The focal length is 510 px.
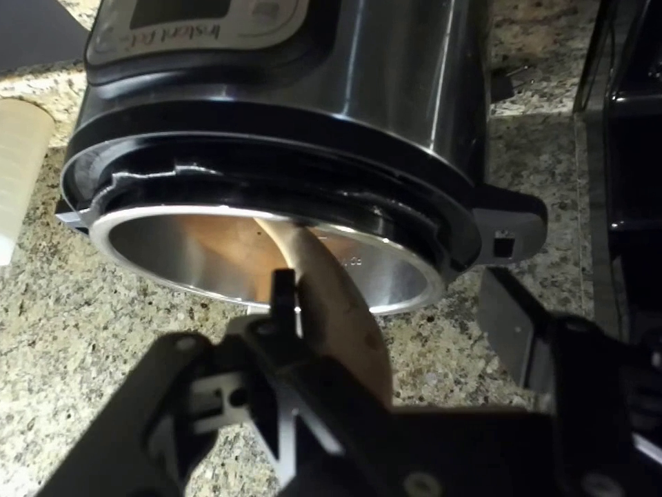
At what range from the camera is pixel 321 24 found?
19.8 centimetres

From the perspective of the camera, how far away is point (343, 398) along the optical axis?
91 mm

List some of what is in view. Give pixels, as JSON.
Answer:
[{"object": "spoon", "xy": [343, 304]}]

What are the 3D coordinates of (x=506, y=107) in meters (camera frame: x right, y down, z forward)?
(0.156, -0.126, 0.462)

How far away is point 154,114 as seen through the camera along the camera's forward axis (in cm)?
19.6

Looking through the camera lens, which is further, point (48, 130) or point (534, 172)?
point (48, 130)

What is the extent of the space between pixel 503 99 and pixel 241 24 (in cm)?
28.2

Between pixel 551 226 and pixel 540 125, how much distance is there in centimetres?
9.6

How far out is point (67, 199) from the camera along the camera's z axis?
0.268 meters

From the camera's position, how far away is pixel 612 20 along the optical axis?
0.329 meters

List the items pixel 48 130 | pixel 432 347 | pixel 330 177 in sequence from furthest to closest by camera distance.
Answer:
1. pixel 48 130
2. pixel 432 347
3. pixel 330 177

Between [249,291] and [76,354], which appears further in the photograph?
[76,354]

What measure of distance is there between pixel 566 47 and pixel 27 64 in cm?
51.4

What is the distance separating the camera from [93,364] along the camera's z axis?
506mm

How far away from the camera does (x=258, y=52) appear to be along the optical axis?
7.34 inches

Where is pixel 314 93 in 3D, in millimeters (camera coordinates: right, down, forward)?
(-6, -60, 195)

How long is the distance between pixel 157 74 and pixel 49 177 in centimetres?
51.2

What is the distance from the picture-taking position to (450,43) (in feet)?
0.810
